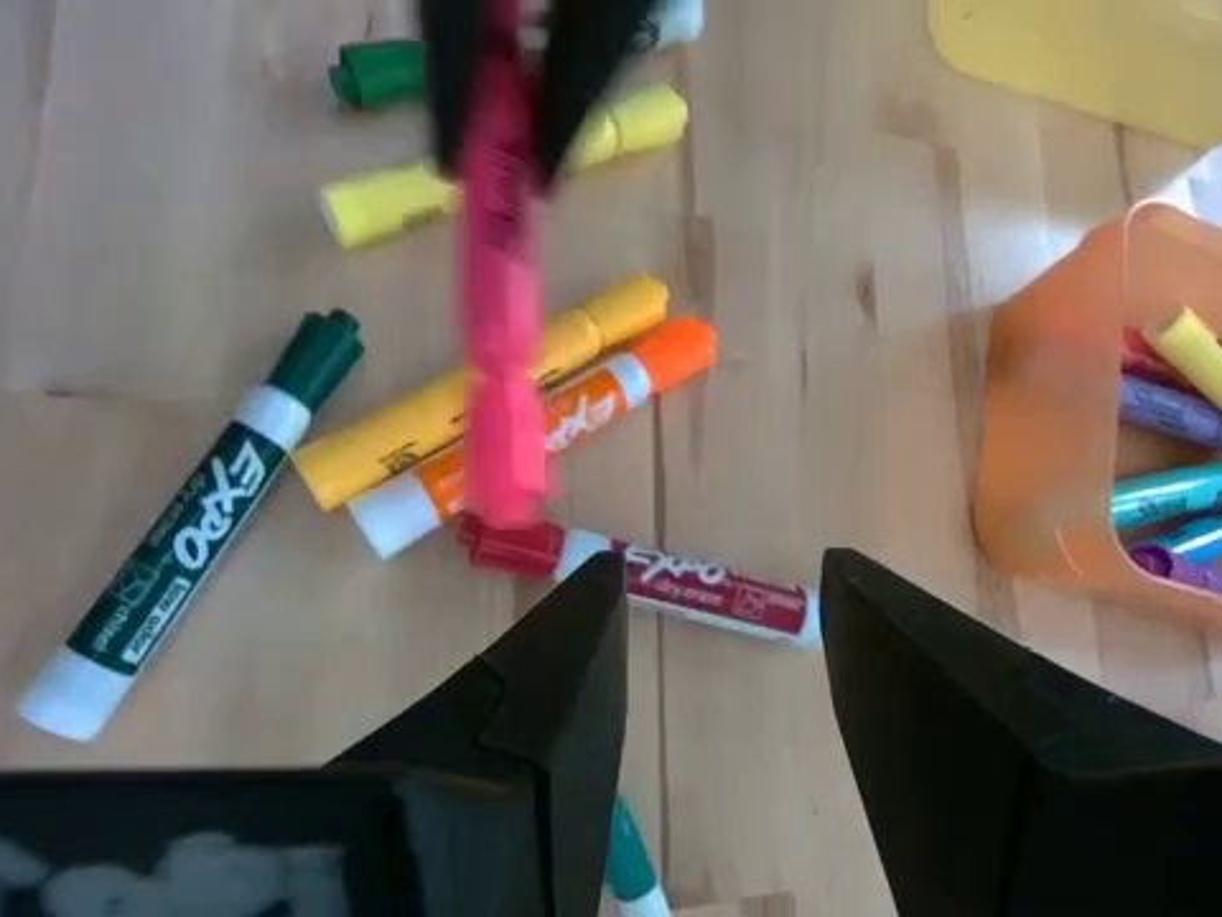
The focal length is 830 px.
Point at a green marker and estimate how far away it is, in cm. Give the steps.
Location: (87, 676)
Endpoints: (49, 730), (350, 316)
Size in pixels = sqrt((350 - 49)**2 + (730 - 316)**2) = 512 px
Physical size ~ 11.9 cm
Depth = focal length * physical size / size in pixels = 830 * 11.9 / 512 = 19.3 cm
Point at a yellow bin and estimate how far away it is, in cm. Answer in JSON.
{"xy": [1195, 72], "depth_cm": 32.4}
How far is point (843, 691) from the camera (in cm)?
10.4
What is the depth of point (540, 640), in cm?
8.0
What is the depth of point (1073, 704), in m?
0.07
